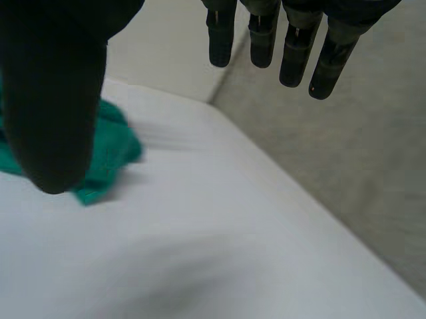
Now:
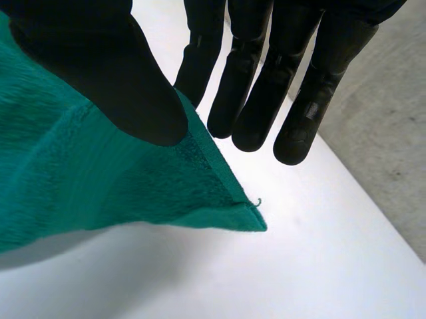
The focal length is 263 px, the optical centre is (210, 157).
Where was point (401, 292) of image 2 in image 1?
out of view
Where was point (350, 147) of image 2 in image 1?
[377, 236]
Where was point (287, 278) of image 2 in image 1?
out of view
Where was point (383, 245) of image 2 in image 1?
out of view
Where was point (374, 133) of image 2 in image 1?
[400, 220]
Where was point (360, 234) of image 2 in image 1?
out of view
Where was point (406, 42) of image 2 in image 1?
[406, 129]
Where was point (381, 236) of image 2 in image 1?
out of view
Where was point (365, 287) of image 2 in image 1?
out of view
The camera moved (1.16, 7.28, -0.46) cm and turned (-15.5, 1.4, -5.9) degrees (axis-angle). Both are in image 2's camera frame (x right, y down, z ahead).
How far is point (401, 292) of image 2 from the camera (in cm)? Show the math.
Match in image 1: out of view, so can't triangulate
Estimated depth: about 43.1 cm
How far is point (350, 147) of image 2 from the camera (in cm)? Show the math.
Match in image 1: (377, 236)
Lens distortion: small
Without the rotation = (377, 236) rotated by (15.5, -1.4, 5.9) degrees = (355, 177)
Disparity in y = 177 - 147 = 30 px
Pixels from centre = 177 - 157 = 20 px
Depth = (focal length * move down - pixels from centre * move ahead) / disparity = (263 * 7.28 - 20 * (-0.46)) / 30 = (1914.64 - (-9.2)) / 30 = 1923.84 / 30 = 64.1 cm
